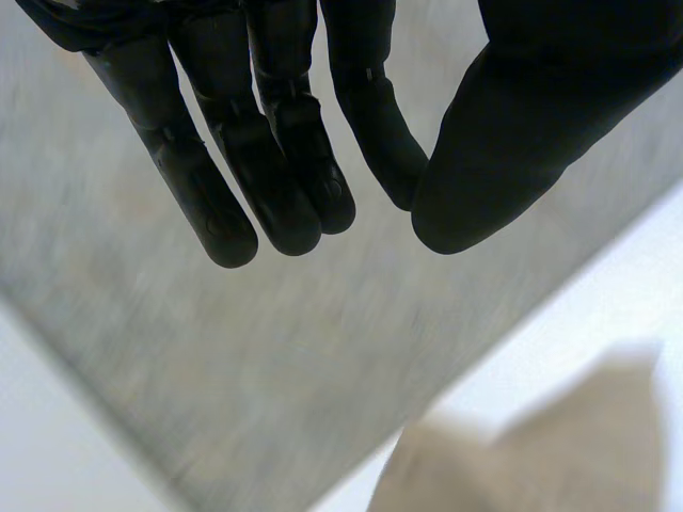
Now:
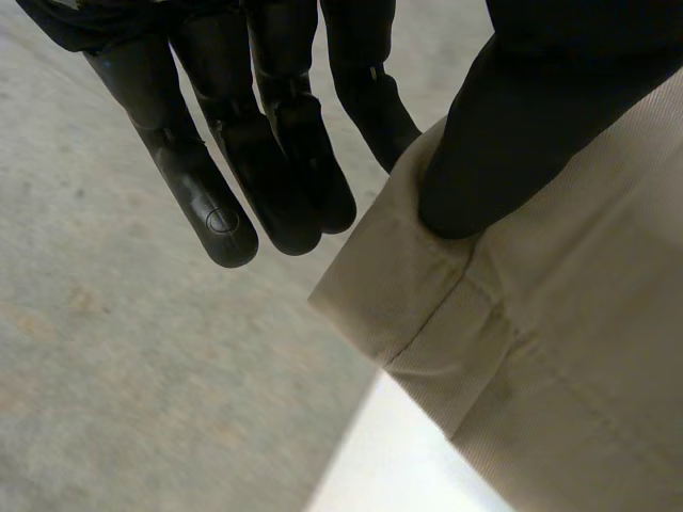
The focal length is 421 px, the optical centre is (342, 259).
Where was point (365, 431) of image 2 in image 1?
[477, 395]
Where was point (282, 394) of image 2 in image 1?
[395, 322]
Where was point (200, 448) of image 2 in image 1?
[294, 342]
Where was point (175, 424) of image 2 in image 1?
[280, 306]
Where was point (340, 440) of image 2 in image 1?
[436, 398]
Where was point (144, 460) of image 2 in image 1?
[237, 329]
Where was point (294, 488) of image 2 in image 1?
[370, 426]
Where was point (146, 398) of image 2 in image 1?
[262, 268]
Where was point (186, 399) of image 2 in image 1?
[299, 286]
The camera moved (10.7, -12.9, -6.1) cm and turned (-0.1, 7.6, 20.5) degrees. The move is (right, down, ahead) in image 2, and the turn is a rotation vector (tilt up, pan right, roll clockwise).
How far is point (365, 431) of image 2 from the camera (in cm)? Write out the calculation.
In image 1: (477, 395)
Lens distortion: small
Corrected for the turn = (477, 395) rotated by (0.1, -7.6, -20.5) degrees = (455, 345)
Shift in x = 455 − 365 = 90 px
Pixels from centre = 455 − 342 = 113 px
Depth = (focal length × move right − pixels from centre × move ahead) / shift = (421 × 10.7 − 113 × (-6.1)) / 90 = (4504.7 − (-689.3)) / 90 = 5194 / 90 = 57.7 cm
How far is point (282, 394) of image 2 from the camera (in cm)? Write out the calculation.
In image 1: (395, 322)
Lens distortion: small
Corrected for the turn = (395, 322) rotated by (0.1, -7.6, -20.5) degrees = (358, 308)
Shift in y = 308 − 394 = -86 px
Pixels from centre = 308 − 259 = 49 px
Depth = (focal length × move down − pixels from centre × move ahead) / shift = (421 × (-12.9) − 49 × (-6.1)) / (-86) = (-5430.9 − (-298.9)) / (-86) = -5132 / (-86) = 59.7 cm
